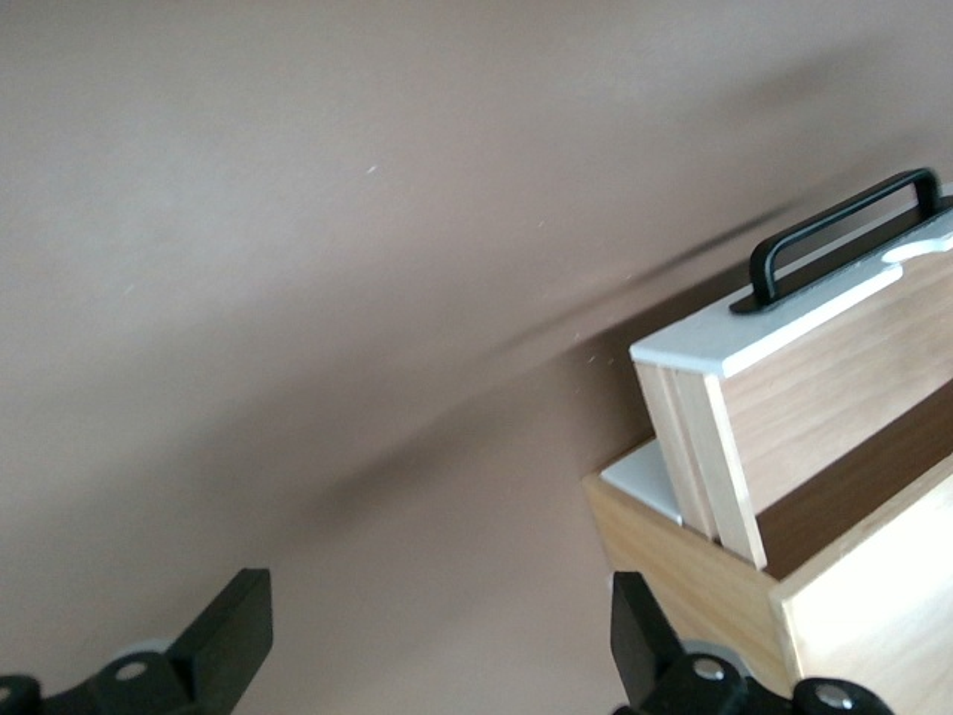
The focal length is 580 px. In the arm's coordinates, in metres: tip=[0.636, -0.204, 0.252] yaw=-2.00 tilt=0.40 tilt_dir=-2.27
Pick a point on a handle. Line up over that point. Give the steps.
Handle: pixel (925, 182)
Where the gripper would land: (326, 390)
Error right in the image: about 0.403 m
Error up in the image: about 0.135 m
Image right, in the arm's axes = (cos(yaw), sin(yaw)) = (cos(-2.00), sin(-2.00)) = (-0.416, -0.909)
Image up, in the arm's axes = (-sin(yaw), cos(yaw)) = (0.909, -0.416)
Move = error right * image right + error up * image up = 0.403 * (-0.416, -0.909) + 0.135 * (0.909, -0.416) = (-0.045, -0.422) m
New position = tip + move = (0.636, -0.204) + (-0.045, -0.422) = (0.591, -0.626) m
Length of the move = sqrt((-0.045)^2 + (-0.422)^2) = 0.424 m
Lined up already (within 0.02 m)? 0.424 >= 0.02, so no
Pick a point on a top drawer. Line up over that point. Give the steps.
Top drawer: pixel (763, 395)
Where the gripper would land: (326, 390)
Error right in the image: about 0.295 m
Error up in the image: about -0.013 m
Image right, in the arm's axes = (cos(yaw), sin(yaw)) = (cos(-2.00), sin(-2.00)) = (-0.416, -0.909)
Image up, in the arm's axes = (-sin(yaw), cos(yaw)) = (0.909, -0.416)
Move = error right * image right + error up * image up = 0.295 * (-0.416, -0.909) + (-0.013) * (0.909, -0.416) = (-0.135, -0.263) m
New position = tip + move = (0.636, -0.204) + (-0.135, -0.263) = (0.501, -0.467) m
Length of the move = sqrt((-0.135)^2 + (-0.263)^2) = 0.296 m
Lined up already (within 0.02 m)? 0.296 >= 0.02, so no
